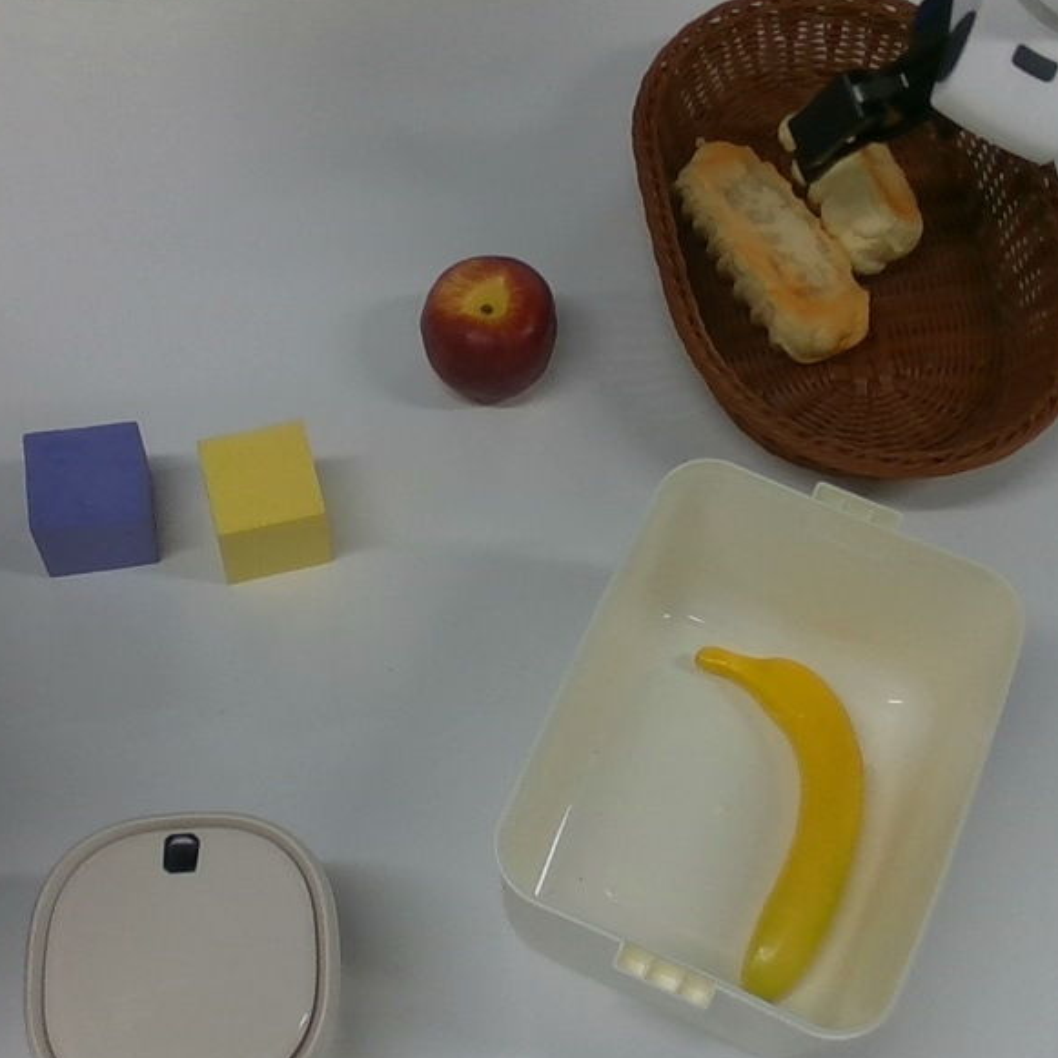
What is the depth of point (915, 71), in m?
0.820
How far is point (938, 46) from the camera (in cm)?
79.7
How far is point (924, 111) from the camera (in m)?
0.850
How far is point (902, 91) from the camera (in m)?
0.833
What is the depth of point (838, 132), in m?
0.842
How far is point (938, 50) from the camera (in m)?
0.798
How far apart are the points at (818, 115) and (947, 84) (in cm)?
12.7
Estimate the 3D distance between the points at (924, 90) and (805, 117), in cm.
6.4
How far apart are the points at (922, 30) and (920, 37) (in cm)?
0.4
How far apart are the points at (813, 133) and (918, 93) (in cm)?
6.1
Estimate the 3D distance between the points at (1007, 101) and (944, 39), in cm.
7.7
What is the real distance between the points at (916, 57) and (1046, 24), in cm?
9.6
